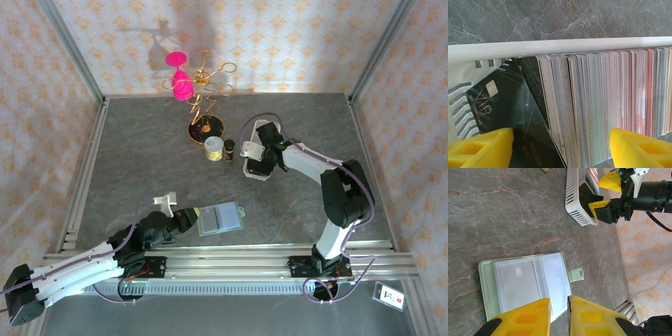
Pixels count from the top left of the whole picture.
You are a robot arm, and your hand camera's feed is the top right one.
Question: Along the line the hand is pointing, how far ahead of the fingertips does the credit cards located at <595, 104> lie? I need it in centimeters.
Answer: ~0.8 centimeters

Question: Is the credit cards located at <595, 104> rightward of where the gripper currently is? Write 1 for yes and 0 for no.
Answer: 1

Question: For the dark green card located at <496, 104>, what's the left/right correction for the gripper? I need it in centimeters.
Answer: left 4.2 centimeters

